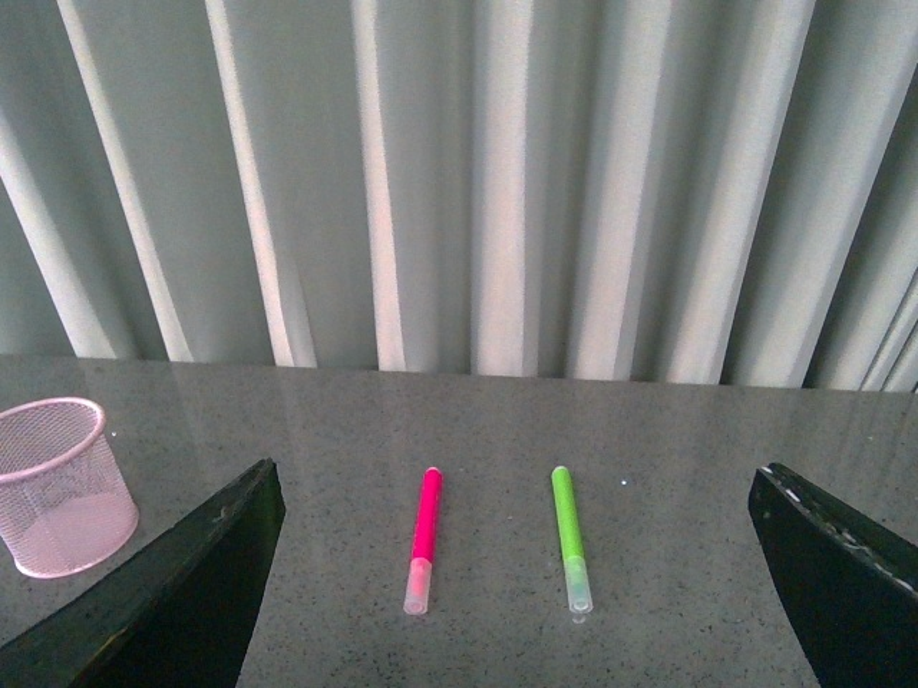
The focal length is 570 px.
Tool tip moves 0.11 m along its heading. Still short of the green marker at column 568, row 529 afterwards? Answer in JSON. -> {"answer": true}
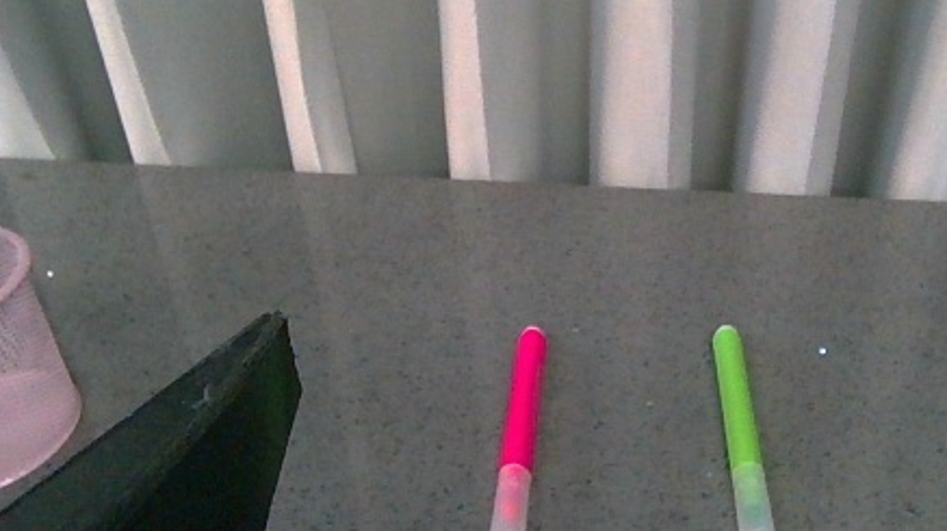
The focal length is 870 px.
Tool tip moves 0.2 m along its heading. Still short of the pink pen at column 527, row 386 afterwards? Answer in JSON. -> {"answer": true}
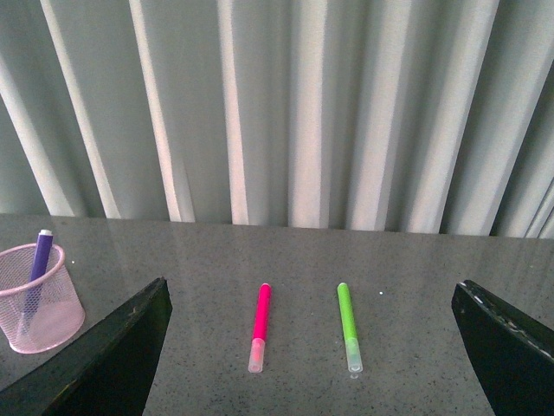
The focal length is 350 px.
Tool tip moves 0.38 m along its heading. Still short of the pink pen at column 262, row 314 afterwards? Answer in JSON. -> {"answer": false}
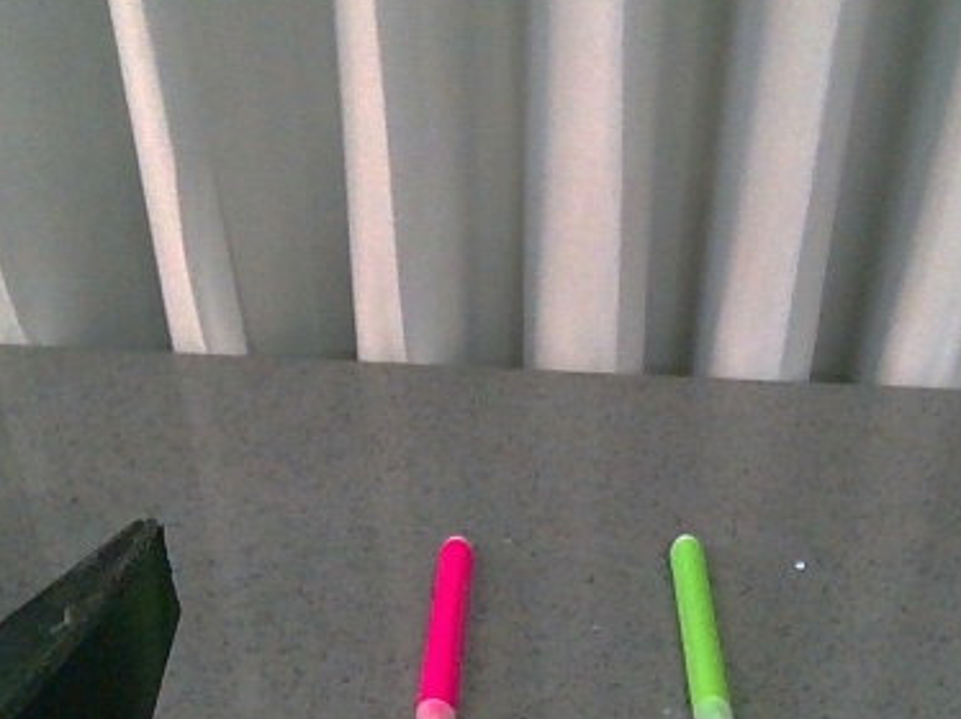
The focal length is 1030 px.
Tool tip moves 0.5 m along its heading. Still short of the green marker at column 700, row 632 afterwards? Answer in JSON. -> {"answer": false}
